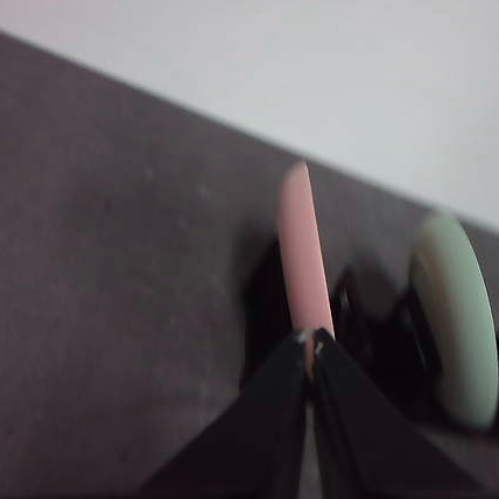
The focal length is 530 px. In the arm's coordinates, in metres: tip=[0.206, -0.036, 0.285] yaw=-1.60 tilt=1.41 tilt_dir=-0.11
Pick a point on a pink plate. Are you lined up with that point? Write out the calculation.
Pink plate: at (301, 248)
Going straight down, the gripper lands: below the image
Offset right in the image: about 0.042 m
Offset up in the image: about 0.208 m
Image right, in the arm's axes = (cos(yaw), sin(yaw)) = (cos(-1.60), sin(-1.60)) = (-0.029, -1.000)
Image up, in the arm's axes = (-sin(yaw), cos(yaw)) = (1.000, -0.029)
Move = offset right * image right + offset up * image up = 0.042 * (-0.029, -1.000) + 0.208 * (1.000, -0.029) = (0.207, -0.048) m
Target = tip + move = (0.206, -0.036) + (0.207, -0.048) = (0.413, -0.084) m
Length of the move = sqrt(0.207^2 + (-0.048)^2) = 0.212 m
Lined up (within 0.02 m)? 0.212 >= 0.02, so no
